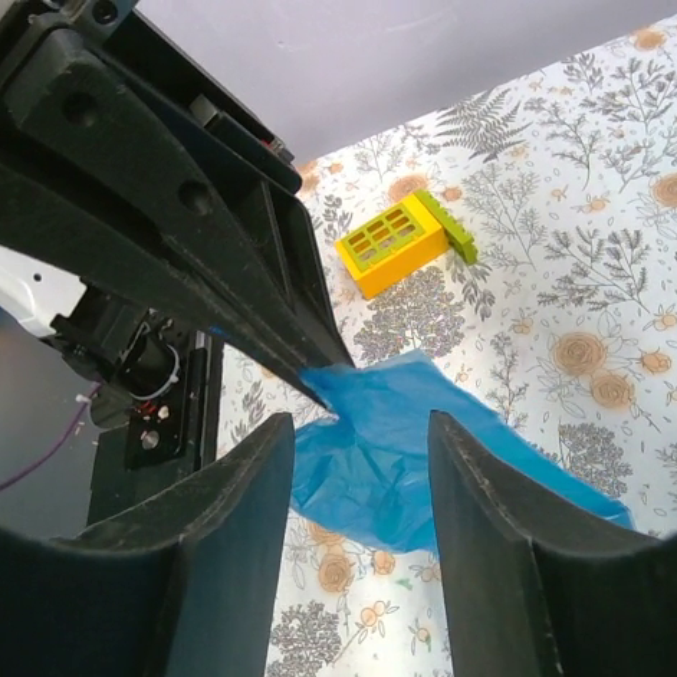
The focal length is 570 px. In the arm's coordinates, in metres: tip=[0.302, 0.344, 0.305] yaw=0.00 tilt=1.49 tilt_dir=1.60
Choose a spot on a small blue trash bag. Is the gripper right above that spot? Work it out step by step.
Small blue trash bag: at (360, 485)
Where the gripper would land: (518, 617)
Gap right in the image ~ -0.014 m
Gap up in the image ~ -0.001 m
Image right, in the arm's axes = (cos(yaw), sin(yaw)) = (cos(0.00), sin(0.00)) = (1.000, 0.000)
Image up, in the arm's axes = (-sin(yaw), cos(yaw)) = (0.000, 1.000)
Move = gap right * image right + gap up * image up = -0.014 * (1.000, 0.000) + (-0.001) * (0.000, 1.000) = (-0.014, -0.001) m
New position = tip + move = (0.302, 0.344) + (-0.014, -0.001) = (0.288, 0.343) m
Length of the move = sqrt((-0.014)**2 + (-0.001)**2) = 0.014 m
Lined up (within 0.02 m)? 0.014 < 0.02, so yes
